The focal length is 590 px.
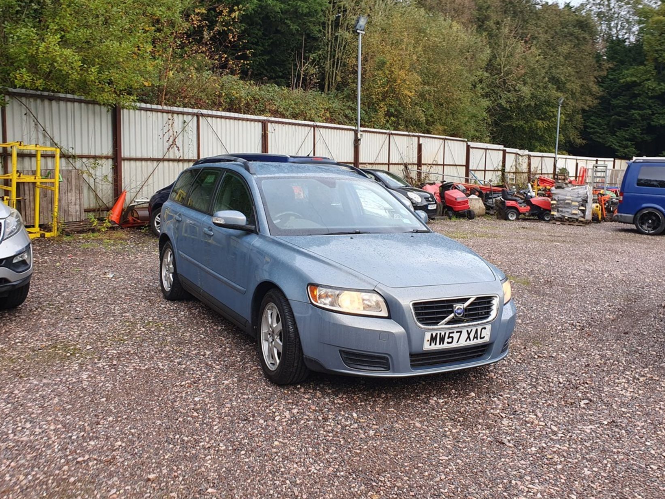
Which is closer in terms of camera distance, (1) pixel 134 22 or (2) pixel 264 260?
(2) pixel 264 260

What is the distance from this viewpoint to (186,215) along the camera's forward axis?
599 cm

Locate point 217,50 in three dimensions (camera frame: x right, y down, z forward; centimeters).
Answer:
(-507, -879, 2585)

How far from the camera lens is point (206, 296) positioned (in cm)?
540

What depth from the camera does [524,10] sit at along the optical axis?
4464 centimetres

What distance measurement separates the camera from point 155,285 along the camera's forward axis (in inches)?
292

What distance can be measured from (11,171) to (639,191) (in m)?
14.7

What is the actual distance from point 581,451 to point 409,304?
4.18 feet

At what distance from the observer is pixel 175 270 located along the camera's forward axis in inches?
248

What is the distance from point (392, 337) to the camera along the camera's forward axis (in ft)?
12.0

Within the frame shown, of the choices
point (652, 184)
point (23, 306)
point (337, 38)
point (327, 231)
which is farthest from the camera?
point (337, 38)

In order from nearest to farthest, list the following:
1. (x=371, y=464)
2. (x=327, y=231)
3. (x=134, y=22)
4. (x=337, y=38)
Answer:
(x=371, y=464) → (x=327, y=231) → (x=134, y=22) → (x=337, y=38)

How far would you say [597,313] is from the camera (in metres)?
6.60

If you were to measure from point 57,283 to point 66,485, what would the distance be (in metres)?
5.02

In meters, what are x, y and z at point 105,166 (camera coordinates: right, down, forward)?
(-4.88, -1.78, 12.62)

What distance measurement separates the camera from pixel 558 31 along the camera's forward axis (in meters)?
47.9

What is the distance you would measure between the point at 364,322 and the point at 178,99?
15.1 m

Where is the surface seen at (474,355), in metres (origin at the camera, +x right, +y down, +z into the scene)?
(0.96, 0.72, 4.01)

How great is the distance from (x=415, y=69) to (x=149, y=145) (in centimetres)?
1891

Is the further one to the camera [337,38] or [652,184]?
[337,38]

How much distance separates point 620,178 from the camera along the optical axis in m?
34.7

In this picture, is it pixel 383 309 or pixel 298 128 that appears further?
pixel 298 128

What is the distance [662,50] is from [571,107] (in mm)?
10237
